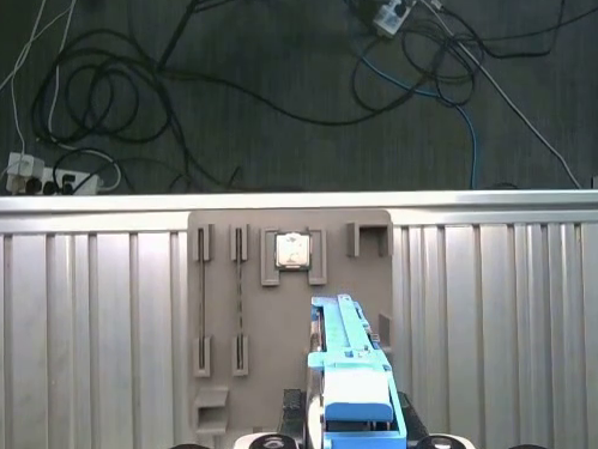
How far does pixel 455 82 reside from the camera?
1351 mm

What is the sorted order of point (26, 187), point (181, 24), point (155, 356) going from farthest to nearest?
point (181, 24) > point (26, 187) > point (155, 356)

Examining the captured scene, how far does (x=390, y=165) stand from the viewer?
133.0cm

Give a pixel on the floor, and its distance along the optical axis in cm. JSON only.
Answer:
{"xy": [296, 56], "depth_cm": 132.7}

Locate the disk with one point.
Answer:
[338, 332]

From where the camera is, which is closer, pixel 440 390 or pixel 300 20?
pixel 440 390

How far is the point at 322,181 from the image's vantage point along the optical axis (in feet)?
4.314

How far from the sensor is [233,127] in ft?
4.297

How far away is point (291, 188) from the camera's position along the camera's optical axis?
130.8 cm

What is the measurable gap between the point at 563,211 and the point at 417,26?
1.011 m

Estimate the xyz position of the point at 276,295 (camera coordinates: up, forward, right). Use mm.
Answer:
(-71, 475, -22)

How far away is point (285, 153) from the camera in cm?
131.4

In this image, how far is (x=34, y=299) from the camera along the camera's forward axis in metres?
0.472

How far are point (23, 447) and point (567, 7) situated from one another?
1.649 meters

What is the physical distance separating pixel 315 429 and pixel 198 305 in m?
0.363

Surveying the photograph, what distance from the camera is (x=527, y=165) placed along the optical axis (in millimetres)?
1353

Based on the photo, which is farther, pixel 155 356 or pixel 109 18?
pixel 109 18

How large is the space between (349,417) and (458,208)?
0.421 meters

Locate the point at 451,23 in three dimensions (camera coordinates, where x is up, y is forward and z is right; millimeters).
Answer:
(584, 1356, 442)
